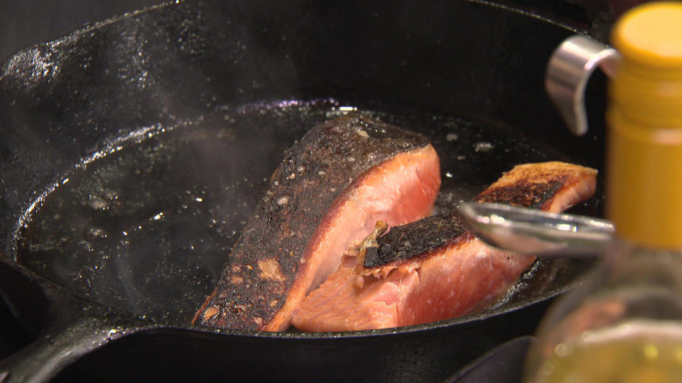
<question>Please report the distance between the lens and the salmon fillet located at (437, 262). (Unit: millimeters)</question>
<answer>478</answer>
